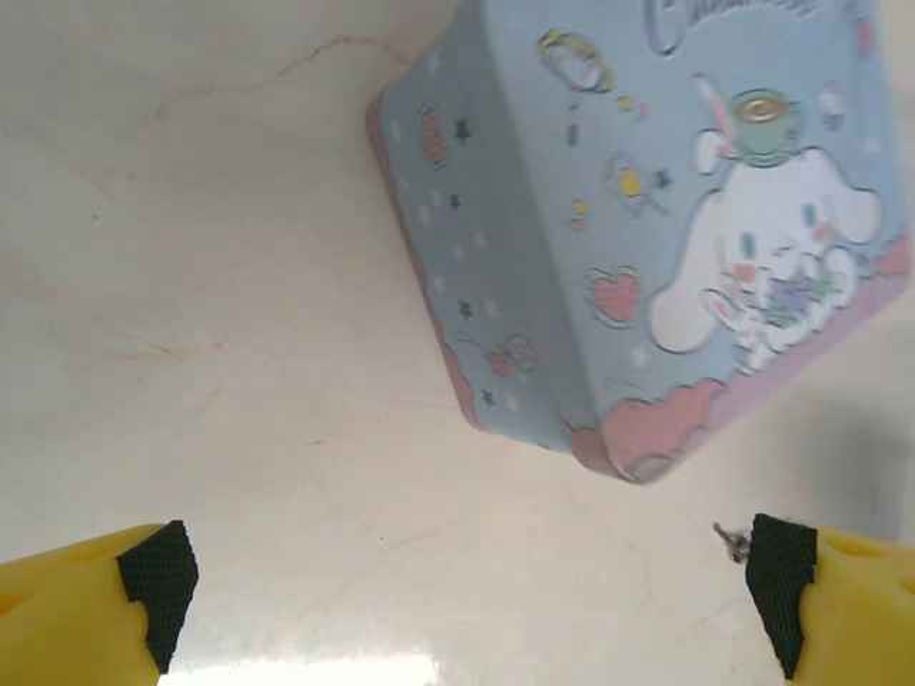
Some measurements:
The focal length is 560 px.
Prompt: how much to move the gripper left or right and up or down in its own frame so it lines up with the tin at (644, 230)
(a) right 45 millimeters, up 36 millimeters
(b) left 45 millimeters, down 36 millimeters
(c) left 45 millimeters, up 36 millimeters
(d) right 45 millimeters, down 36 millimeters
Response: (a) right 45 millimeters, up 36 millimeters

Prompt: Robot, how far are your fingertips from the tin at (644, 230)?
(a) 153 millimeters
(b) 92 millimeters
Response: (b) 92 millimeters

